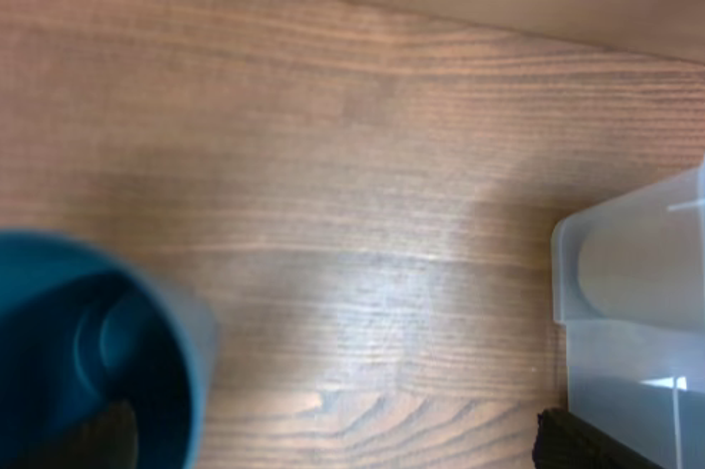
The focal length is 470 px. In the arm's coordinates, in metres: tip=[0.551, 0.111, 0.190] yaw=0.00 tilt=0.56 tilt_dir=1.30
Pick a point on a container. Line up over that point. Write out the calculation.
Container: at (675, 255)
Going straight down, the gripper lands at: (284, 338)
Gap right in the picture ≈ 0.170 m
Gap up in the picture ≈ 0.046 m
Picture right, in the arm's axes = (cos(yaw), sin(yaw)) = (cos(0.00), sin(0.00)) = (1.000, 0.000)
Picture up, in the arm's axes = (-sin(yaw), cos(yaw)) = (0.000, 1.000)
Move = gap right × picture right + gap up × picture up = 0.170 × (1.000, 0.000) + 0.046 × (0.000, 1.000) = (0.170, 0.046) m
Target = tip + move = (0.551, 0.111) + (0.170, 0.046) = (0.721, 0.157) m
Distance to move = √(0.170² + 0.046²) = 0.176 m
Lined up already (within 0.02 m)? 0.176 ≥ 0.02, so no
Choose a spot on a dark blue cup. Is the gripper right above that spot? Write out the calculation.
Dark blue cup: at (40, 355)
Going straight down, the gripper lands at: (284, 338)
Gap right in the picture ≈ -0.111 m
Gap up in the picture ≈ -0.001 m
Picture right, in the arm's axes = (cos(yaw), sin(yaw)) = (cos(0.00), sin(0.00)) = (1.000, 0.000)
Picture up, in the arm's axes = (-sin(yaw), cos(yaw)) = (0.000, 1.000)
Move = gap right × picture right + gap up × picture up = -0.111 × (1.000, 0.000) + (-0.001) × (0.000, 1.000) = (-0.111, -0.001) m
Target = tip + move = (0.551, 0.111) + (-0.111, -0.001) = (0.440, 0.110) m
Distance to move = √((-0.111)² + (-0.001)²) = 0.111 m
Lined up (within 0.02 m)? 0.111 ≥ 0.02, so no
